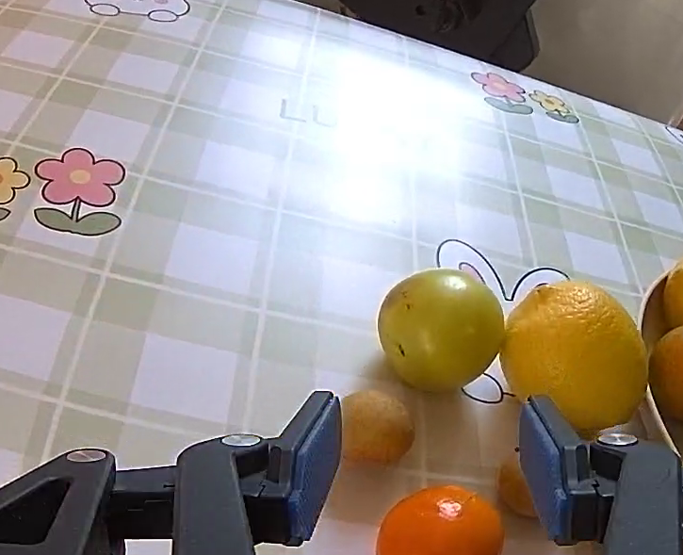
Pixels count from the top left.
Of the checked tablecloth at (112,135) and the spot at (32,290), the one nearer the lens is the spot at (32,290).
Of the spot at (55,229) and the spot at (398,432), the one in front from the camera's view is the spot at (398,432).
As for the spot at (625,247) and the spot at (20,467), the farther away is the spot at (625,247).
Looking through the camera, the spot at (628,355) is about 246 mm away.
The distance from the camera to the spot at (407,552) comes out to 197 mm.
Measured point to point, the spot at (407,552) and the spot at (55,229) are 187 mm apart.
